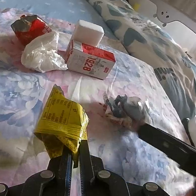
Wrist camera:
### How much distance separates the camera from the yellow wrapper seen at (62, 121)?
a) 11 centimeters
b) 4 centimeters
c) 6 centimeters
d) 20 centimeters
a

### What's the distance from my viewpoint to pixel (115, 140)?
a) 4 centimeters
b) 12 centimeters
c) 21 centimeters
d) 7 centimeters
c

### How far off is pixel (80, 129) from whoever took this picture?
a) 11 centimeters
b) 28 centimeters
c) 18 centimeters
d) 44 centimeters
a

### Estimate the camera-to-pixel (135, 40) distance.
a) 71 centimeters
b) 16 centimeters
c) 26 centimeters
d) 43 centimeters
a

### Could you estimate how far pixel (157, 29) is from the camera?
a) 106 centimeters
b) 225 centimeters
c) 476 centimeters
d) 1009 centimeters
a

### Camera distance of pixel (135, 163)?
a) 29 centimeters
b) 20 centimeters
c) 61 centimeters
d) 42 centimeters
b

